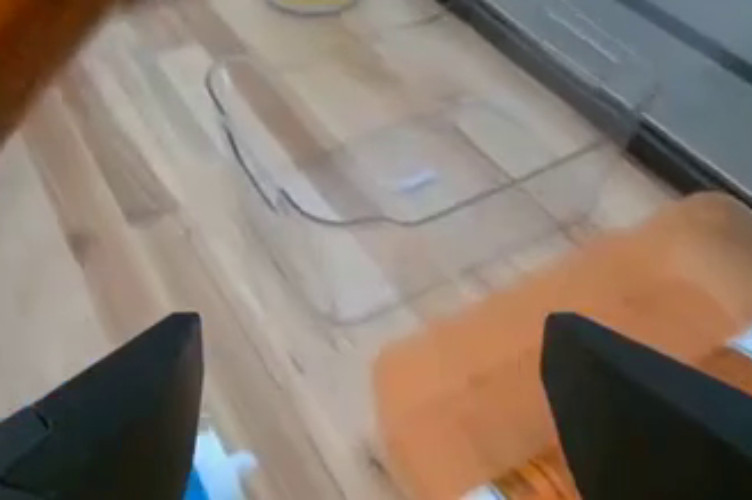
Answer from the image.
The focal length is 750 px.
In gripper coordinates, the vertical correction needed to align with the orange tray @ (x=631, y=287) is 0.15 meters down.
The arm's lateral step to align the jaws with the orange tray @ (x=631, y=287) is 0.19 meters right.
